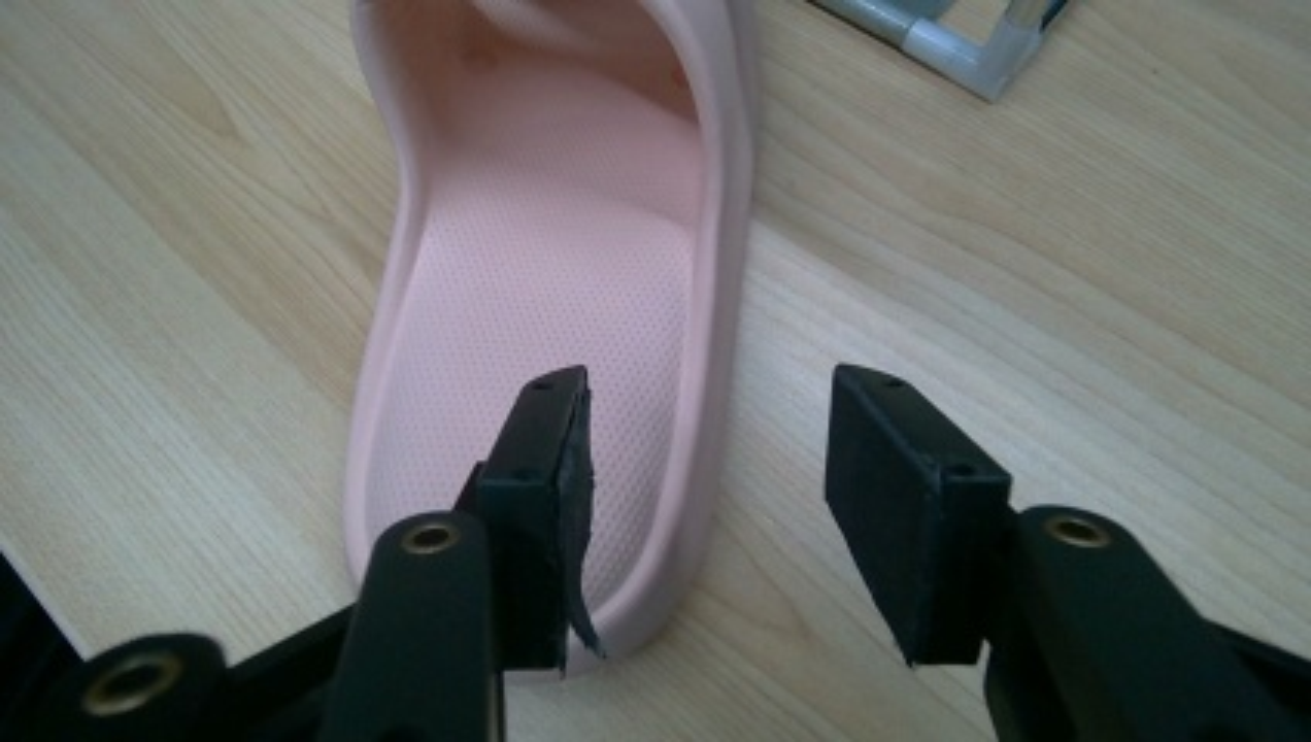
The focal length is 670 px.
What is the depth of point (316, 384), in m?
0.188
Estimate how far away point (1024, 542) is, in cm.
6.6
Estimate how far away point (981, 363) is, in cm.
18.5
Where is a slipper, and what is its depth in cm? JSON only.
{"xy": [567, 106], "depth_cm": 20.1}
